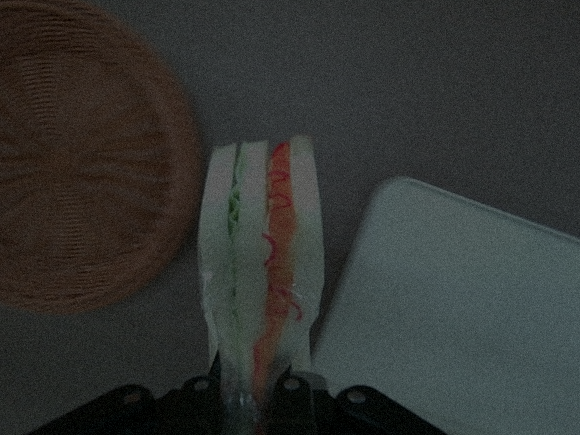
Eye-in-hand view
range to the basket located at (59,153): 400 mm.
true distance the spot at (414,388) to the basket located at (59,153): 468 mm.
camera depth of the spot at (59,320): 434 mm.
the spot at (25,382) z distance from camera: 442 mm.
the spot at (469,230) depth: 426 mm.
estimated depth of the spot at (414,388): 447 mm.
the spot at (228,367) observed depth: 126 mm.
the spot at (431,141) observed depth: 416 mm.
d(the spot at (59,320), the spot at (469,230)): 470 mm.
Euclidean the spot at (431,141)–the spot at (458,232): 103 mm.
